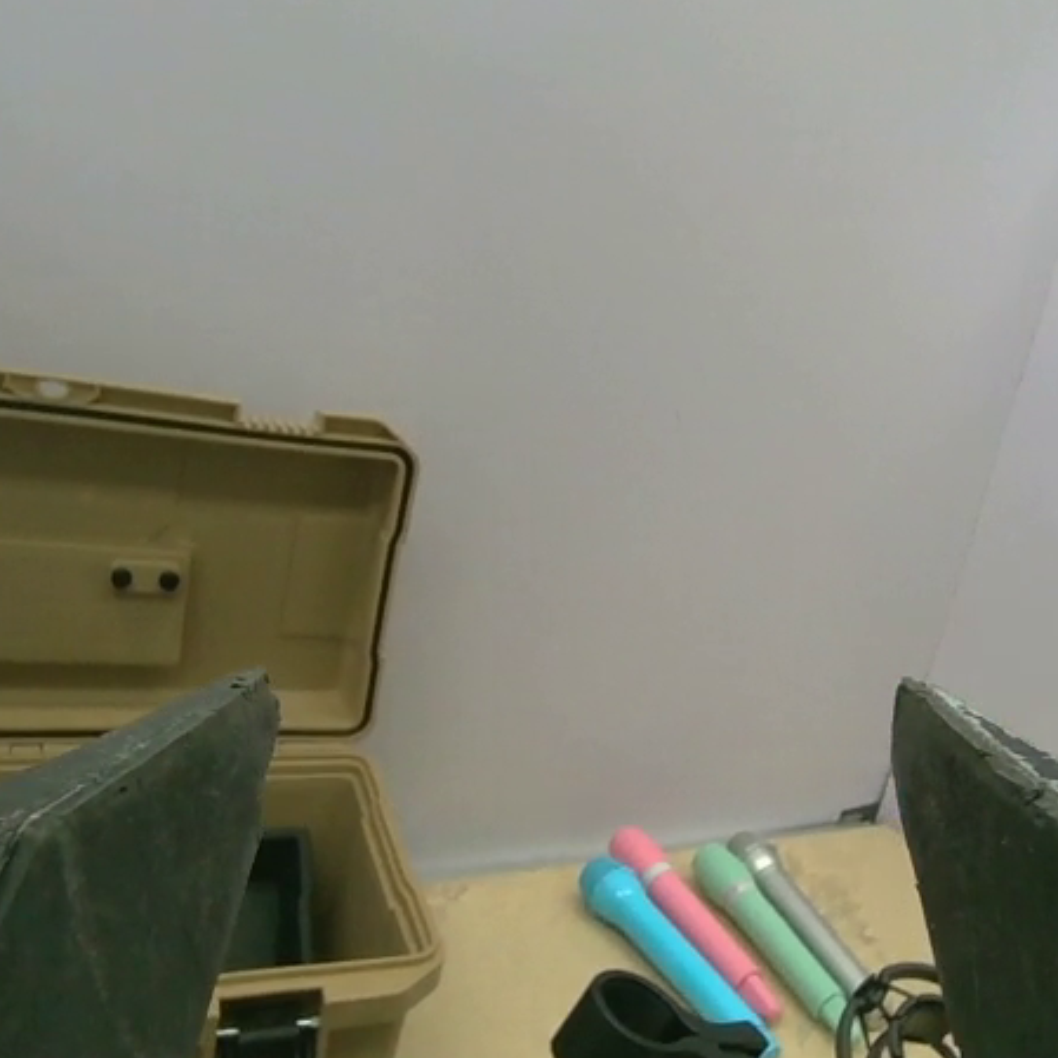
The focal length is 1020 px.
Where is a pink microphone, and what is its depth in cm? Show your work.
Pixel: (635, 847)
Edge pixels: (618, 830), (781, 1013)
Apparent span = √((781 - 618)² + (1013 - 830)²) = 245 px
Physical span ≈ 22.4 cm
Distance = focal length × physical span / apparent span = 1020 × 22.4 / 245 = 93.3 cm
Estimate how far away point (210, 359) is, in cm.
67.5
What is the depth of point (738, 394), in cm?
89.8
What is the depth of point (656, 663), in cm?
96.5
